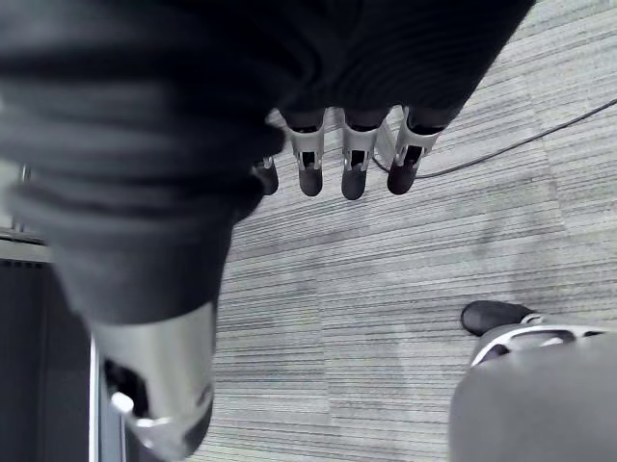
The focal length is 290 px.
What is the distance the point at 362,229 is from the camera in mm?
632

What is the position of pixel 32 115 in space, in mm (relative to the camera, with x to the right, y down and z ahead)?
(-40, -19, 43)

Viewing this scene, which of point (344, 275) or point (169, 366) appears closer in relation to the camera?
point (169, 366)

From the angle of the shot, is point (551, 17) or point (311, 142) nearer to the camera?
point (311, 142)

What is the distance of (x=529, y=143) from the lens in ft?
1.772

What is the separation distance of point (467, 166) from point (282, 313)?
493 mm

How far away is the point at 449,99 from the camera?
89mm

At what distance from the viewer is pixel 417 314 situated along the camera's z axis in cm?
56.8

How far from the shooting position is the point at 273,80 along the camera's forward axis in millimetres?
55

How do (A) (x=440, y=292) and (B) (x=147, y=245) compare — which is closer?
(B) (x=147, y=245)

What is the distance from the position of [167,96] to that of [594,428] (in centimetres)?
25.2

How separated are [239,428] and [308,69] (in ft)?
2.598

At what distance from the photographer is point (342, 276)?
0.635 metres

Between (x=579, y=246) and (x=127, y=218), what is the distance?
26.38 inches

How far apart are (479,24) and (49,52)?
0.081 metres

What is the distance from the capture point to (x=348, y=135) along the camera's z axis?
5.87 inches

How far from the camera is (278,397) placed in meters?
0.655

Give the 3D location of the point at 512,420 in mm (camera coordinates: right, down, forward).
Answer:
(147, 125, 202)

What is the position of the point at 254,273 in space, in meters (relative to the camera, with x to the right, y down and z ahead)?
(-0.113, 0.079, 0.717)

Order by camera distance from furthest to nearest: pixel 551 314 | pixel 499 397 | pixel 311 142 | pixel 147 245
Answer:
pixel 551 314, pixel 499 397, pixel 311 142, pixel 147 245

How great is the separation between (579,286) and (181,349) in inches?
25.53

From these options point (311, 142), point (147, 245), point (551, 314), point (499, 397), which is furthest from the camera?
point (551, 314)

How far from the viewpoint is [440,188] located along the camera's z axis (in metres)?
0.584
